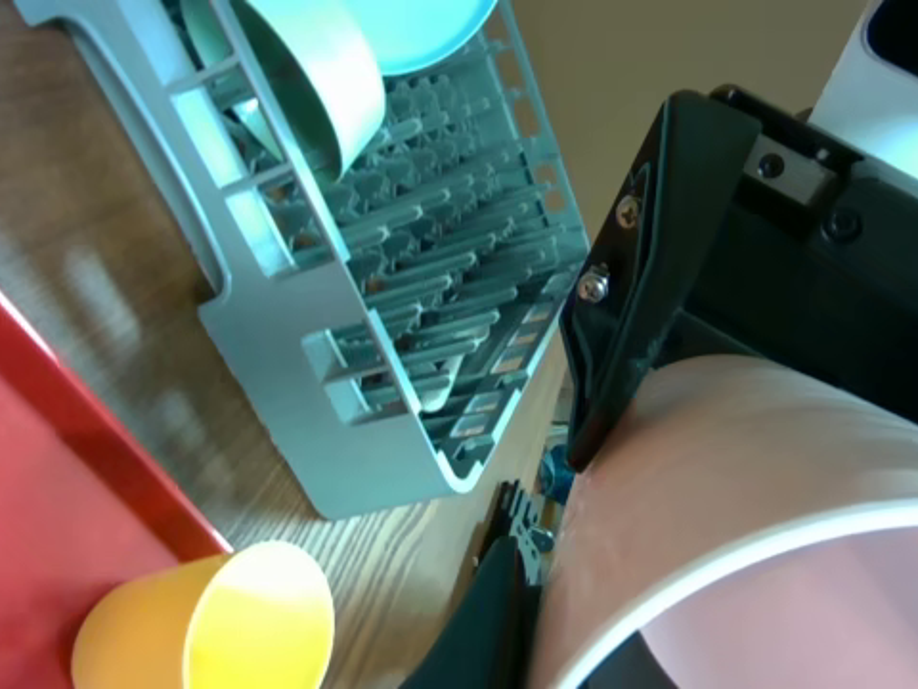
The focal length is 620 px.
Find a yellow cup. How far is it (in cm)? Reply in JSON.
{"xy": [215, 624], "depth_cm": 27.6}
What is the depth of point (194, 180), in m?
0.315
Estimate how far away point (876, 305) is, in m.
0.133
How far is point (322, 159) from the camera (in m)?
0.332
